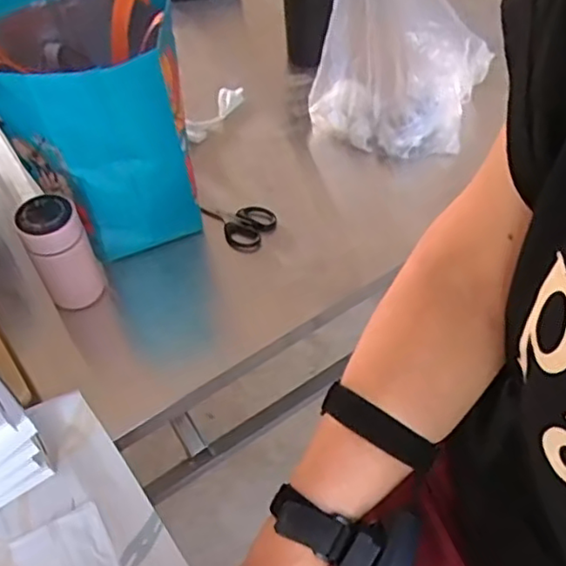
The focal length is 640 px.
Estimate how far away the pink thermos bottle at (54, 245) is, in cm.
70.2
